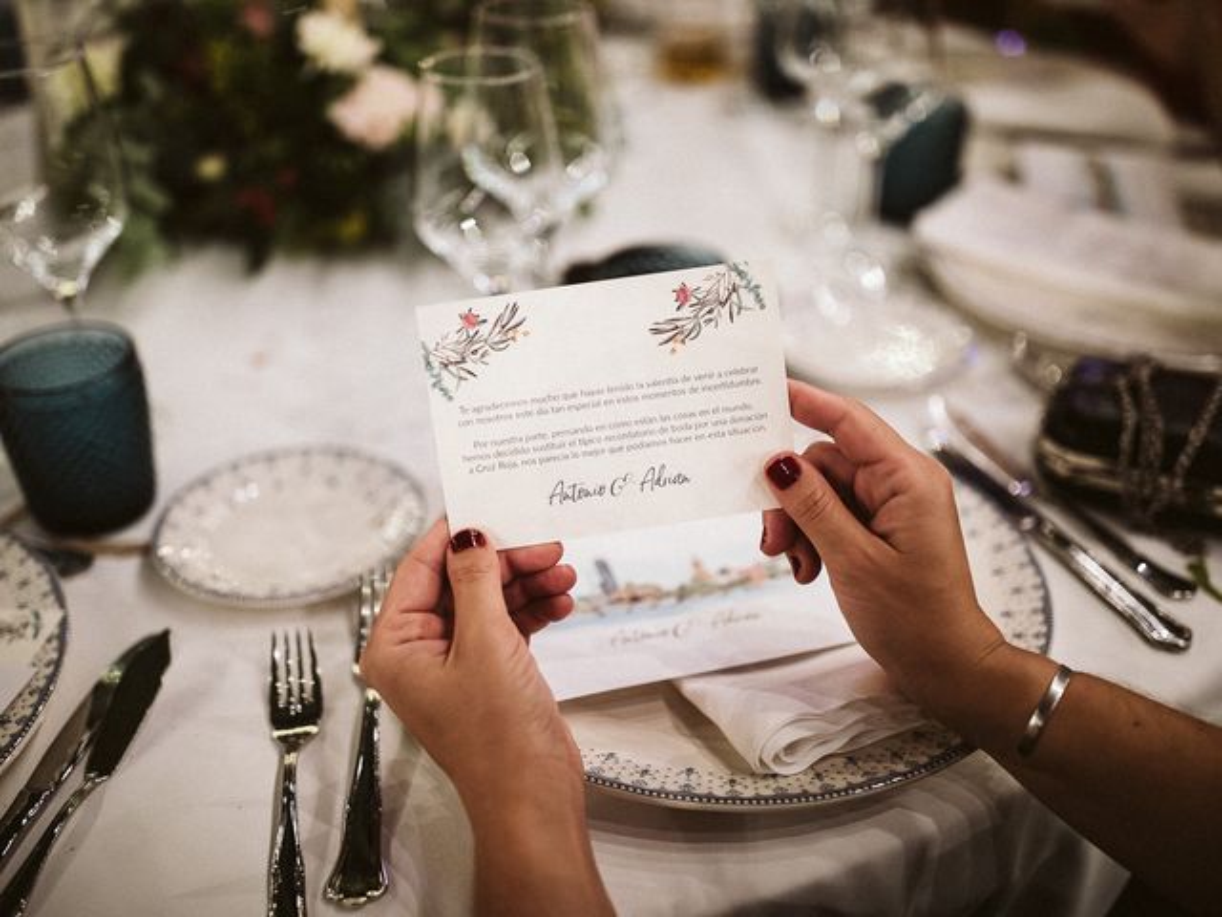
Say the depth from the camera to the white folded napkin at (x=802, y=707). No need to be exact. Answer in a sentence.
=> The estimated depth of the white folded napkin at (x=802, y=707) from the camera is 73 cm.
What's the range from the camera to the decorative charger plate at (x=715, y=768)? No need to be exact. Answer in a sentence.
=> In this image, the depth of the decorative charger plate at (x=715, y=768) is roughly 72 cm.
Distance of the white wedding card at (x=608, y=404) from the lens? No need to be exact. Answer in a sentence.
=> The distance between the lens and the white wedding card at (x=608, y=404) is 72 cm.
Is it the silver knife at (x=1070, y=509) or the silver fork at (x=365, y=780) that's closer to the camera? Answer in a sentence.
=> Out of the silver knife at (x=1070, y=509) and the silver fork at (x=365, y=780), closest to the camera is the silver fork.
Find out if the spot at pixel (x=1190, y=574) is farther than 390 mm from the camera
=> yes
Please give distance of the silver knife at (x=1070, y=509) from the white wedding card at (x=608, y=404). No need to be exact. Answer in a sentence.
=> A string stretched from the silver knife at (x=1070, y=509) to the white wedding card at (x=608, y=404) would measure 37 cm.
